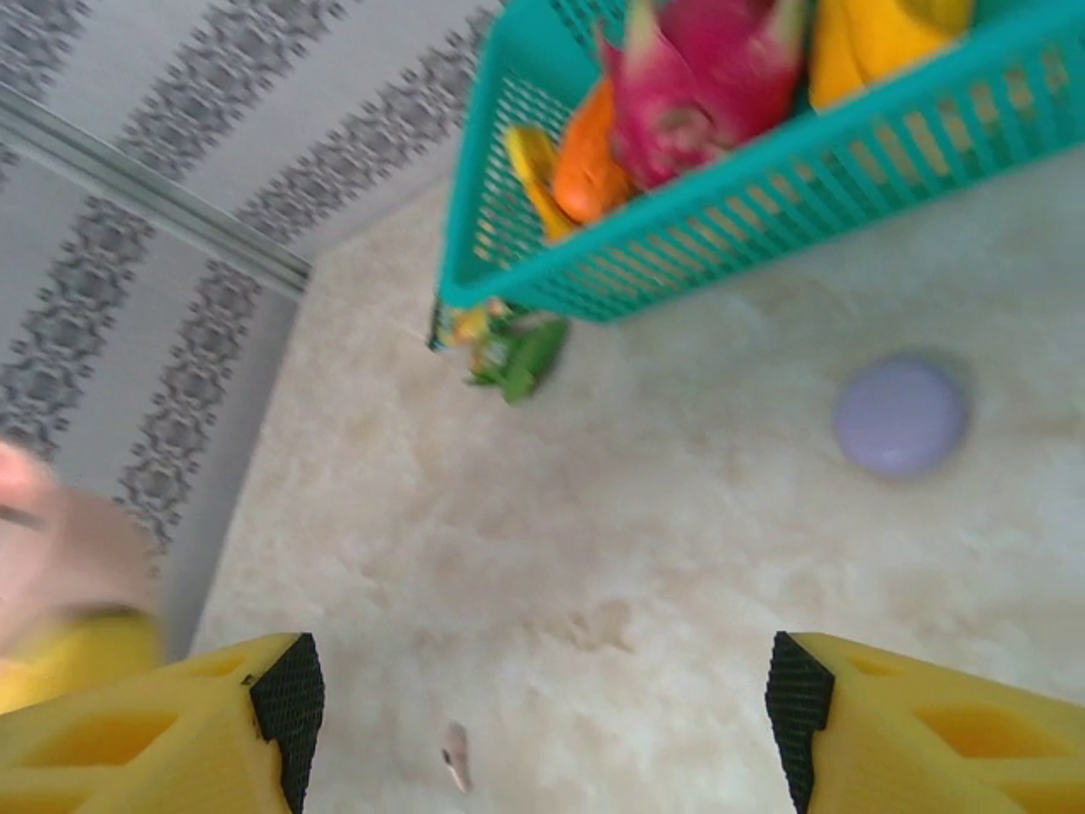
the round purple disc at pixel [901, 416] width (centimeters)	4.8
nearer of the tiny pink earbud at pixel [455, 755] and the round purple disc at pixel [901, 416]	round purple disc
